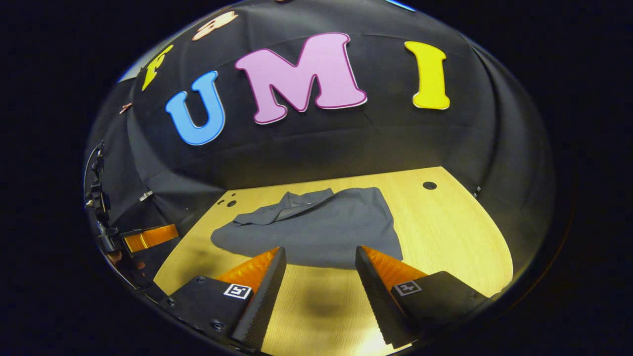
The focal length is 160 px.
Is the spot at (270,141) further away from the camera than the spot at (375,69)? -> Yes
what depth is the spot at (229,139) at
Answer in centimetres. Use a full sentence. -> Looking through the camera, the spot at (229,139) is about 50.1 cm away.
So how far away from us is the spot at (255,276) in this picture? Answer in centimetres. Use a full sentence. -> The estimated depth of the spot at (255,276) from the camera is 9.0 cm.
